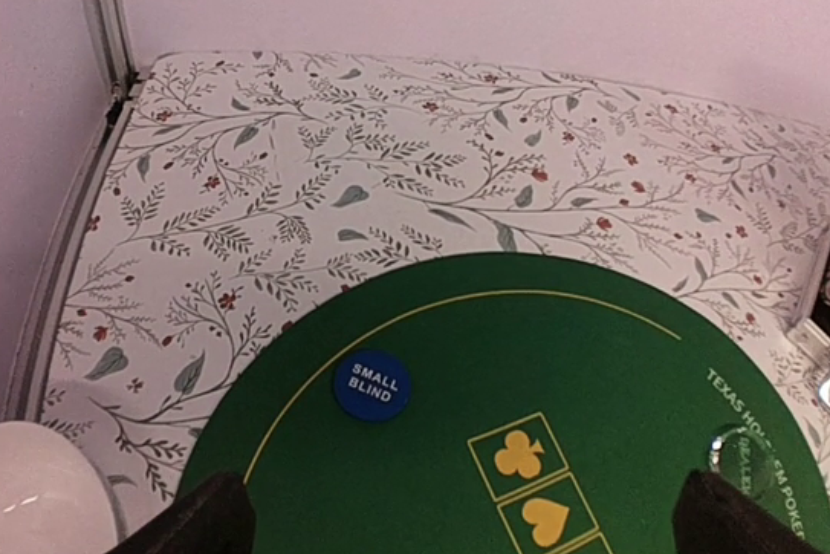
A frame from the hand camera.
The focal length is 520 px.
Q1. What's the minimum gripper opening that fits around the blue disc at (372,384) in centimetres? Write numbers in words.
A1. five centimetres

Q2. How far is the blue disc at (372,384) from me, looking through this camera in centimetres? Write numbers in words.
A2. thirty-two centimetres

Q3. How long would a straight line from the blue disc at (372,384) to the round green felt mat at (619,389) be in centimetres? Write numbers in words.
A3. eighteen centimetres

